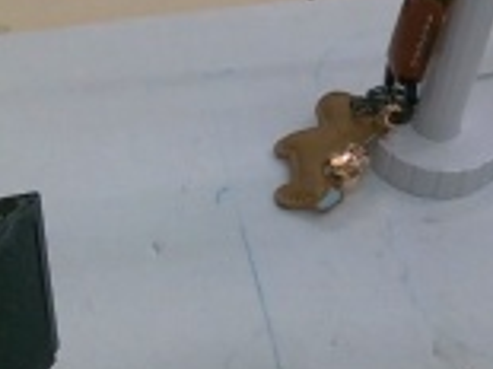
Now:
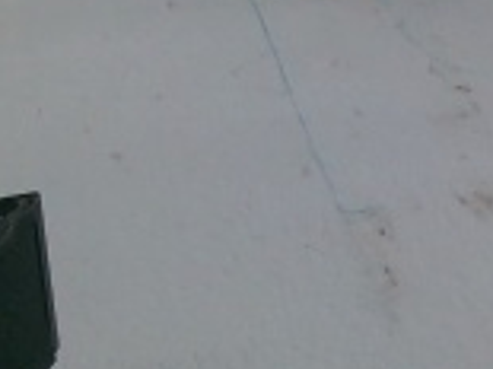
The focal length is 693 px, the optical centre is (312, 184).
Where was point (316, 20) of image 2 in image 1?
[314, 271]
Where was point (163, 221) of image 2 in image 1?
out of view
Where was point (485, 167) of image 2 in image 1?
out of view
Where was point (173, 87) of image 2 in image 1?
out of view
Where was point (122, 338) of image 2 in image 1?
out of view
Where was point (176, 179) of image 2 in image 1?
out of view
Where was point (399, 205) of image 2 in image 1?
out of view
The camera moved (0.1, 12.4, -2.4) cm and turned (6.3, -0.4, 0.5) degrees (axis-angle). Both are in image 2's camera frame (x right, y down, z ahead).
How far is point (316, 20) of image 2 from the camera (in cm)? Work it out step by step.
Same point in image 1: (314, 271)
Lens distortion: small
Without the rotation = (314, 271) rotated by (-6.3, 0.4, -0.5) degrees = (320, 350)
Parallax in y = 350 - 20 = 330 px
Pixels from centre = 350 - 184 = 166 px
Depth = (focal length * move down - pixels from centre * move ahead) / parallax = (693 * 12.4 - 166 * (-2.4)) / 330 = (8593.2 - (-398.4)) / 330 = 8991.6 / 330 = 27.2 cm
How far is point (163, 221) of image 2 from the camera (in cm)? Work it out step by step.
Same point in image 1: out of view, so can't triangulate
Depth ~ 19.8 cm
